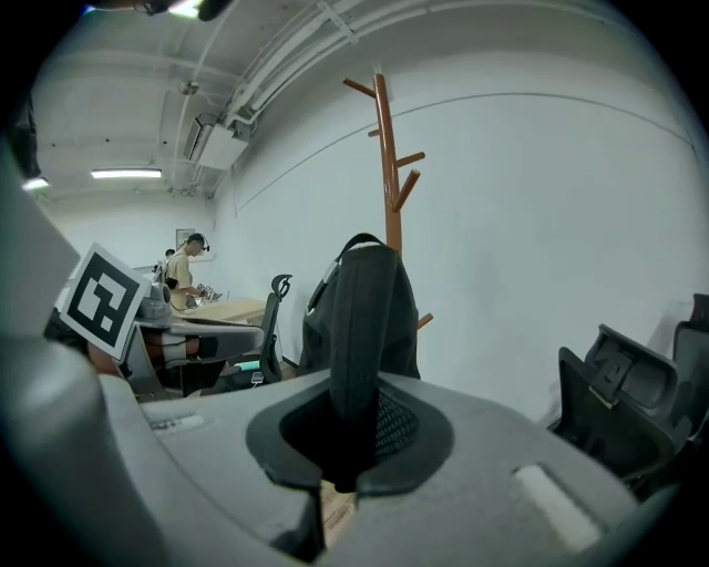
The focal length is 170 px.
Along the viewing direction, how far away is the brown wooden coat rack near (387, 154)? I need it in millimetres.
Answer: ~302 mm
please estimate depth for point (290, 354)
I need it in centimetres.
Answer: ~182.3 cm
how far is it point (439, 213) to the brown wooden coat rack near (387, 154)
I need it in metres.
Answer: ~0.611 m
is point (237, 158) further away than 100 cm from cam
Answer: yes
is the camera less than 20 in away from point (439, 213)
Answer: no
